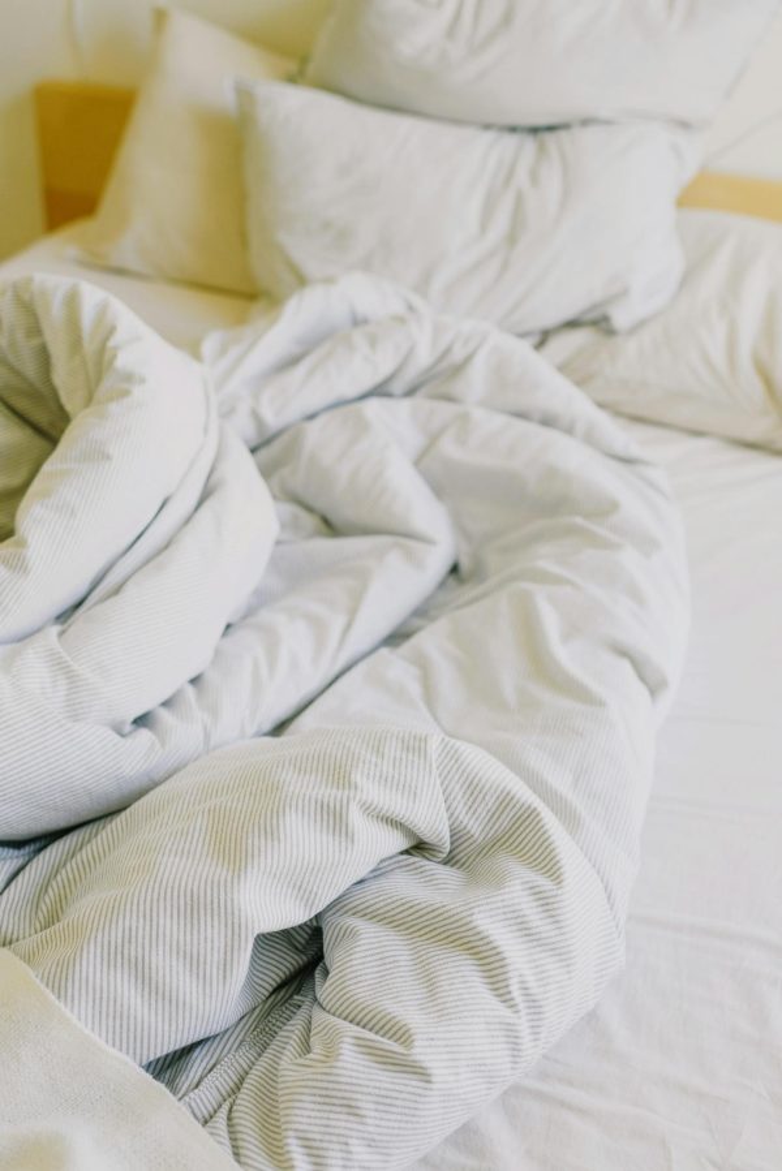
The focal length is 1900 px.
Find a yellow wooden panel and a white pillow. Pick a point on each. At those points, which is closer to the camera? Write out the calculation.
Yellow wooden panel: pixel (77, 143), depth ~ 339.6 cm
White pillow: pixel (462, 209), depth ~ 270.6 cm
Depths: 270.6 < 339.6
Closer: white pillow
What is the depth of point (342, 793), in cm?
183.3
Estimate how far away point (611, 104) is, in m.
2.695
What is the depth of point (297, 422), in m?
2.391
